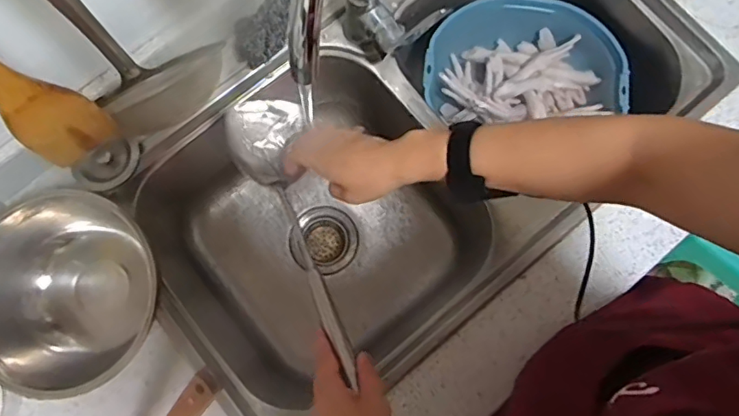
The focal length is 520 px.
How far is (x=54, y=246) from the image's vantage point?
1.844ft

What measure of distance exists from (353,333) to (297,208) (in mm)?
216

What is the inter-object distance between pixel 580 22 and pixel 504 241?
0.374 m

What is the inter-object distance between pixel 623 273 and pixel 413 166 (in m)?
0.316

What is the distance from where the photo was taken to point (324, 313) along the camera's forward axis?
47.8 cm

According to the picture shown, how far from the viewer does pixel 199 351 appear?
60.2cm

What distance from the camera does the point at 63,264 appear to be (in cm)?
60.4

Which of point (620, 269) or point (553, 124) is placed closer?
point (553, 124)

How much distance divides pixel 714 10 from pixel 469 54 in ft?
1.079

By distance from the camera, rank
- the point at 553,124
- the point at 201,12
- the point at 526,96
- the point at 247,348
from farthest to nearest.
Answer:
the point at 526,96
the point at 247,348
the point at 201,12
the point at 553,124

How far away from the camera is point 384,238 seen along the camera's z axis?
0.827 meters

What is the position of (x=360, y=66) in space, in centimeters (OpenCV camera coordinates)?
(-1.2, -18.9, 68.9)

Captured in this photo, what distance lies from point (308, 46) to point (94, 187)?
0.384 meters

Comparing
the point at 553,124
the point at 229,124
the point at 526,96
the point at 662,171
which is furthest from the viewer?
the point at 526,96

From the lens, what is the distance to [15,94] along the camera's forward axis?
0.361m

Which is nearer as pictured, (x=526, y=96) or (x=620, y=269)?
(x=620, y=269)

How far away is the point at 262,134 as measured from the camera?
1.862ft

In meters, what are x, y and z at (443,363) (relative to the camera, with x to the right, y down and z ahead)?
(0.086, 0.181, 0.601)

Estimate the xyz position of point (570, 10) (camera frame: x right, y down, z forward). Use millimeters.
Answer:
(298, -294, 766)

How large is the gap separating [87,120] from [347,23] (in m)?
0.356

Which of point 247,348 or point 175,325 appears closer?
point 175,325

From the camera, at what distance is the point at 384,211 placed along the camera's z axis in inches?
32.84

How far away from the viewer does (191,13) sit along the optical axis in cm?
60.6
